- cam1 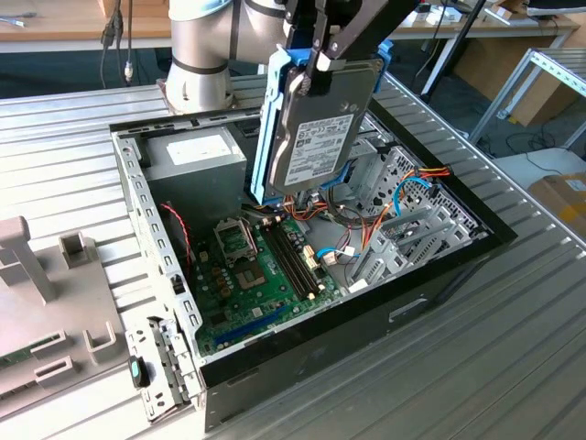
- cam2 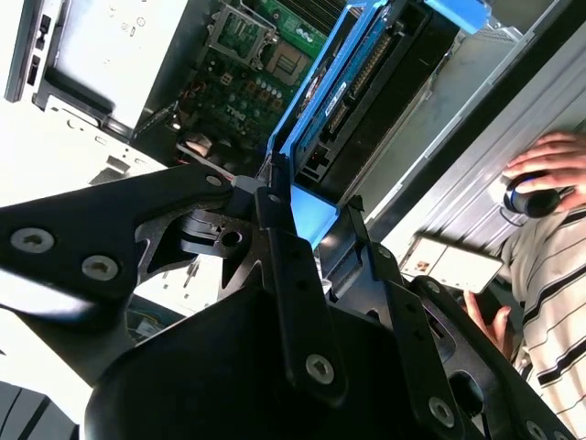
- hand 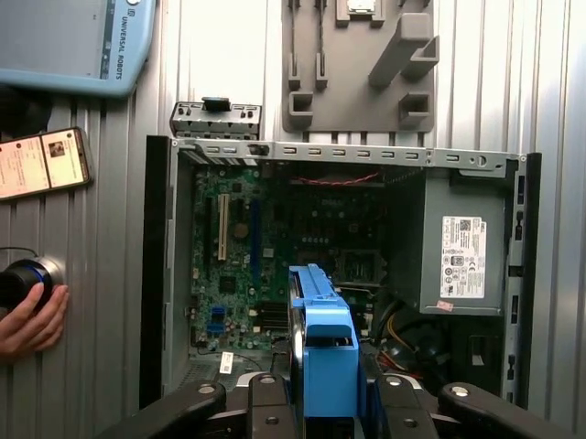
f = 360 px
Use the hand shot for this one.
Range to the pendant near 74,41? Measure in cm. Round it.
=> Relative to the camera, the pendant near 74,41 sits at a depth of 46 centimeters.
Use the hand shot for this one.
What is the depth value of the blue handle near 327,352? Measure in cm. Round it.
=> The blue handle near 327,352 is at a depth of 14 centimeters.
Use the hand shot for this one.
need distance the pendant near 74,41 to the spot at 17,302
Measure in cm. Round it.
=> A string stretched from the pendant near 74,41 to the spot at 17,302 would measure 34 centimeters.
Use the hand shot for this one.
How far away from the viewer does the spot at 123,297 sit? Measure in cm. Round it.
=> The z-distance from the camera to the spot at 123,297 is 49 centimeters.
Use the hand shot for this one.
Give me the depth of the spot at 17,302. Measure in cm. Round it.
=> The depth of the spot at 17,302 is 45 centimeters.
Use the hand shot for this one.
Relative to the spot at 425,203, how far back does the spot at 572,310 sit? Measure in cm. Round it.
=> Behind the spot at 425,203, at a greater camera distance, sits the spot at 572,310, by 16 centimeters.
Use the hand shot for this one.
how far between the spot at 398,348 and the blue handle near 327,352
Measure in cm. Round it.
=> As the crow flies, the spot at 398,348 to the blue handle near 327,352 is 40 centimeters.
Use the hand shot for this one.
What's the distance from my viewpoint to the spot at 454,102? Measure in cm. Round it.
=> The distance from the camera to the spot at 454,102 comes out to 50 centimeters.
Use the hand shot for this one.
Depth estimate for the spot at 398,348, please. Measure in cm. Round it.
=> The image puts the spot at 398,348 at a depth of 49 centimeters.
